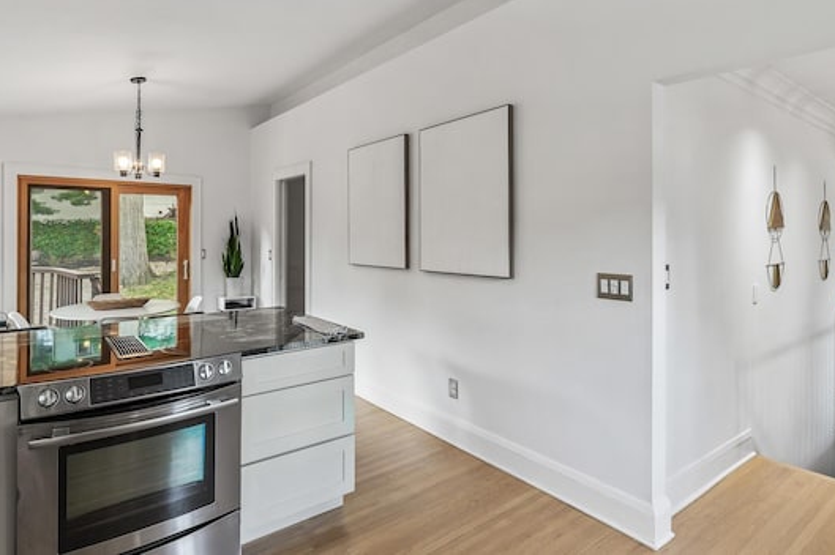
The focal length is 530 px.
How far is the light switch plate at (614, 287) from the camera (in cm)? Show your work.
Edges: (596, 287), (633, 287)
Actual size ≈ 17.2 cm
Apparent size = 633 - 596 = 37 px
Depth = focal length × actual size / apparent size = 530 × 17.2 / 37 = 246.4 cm
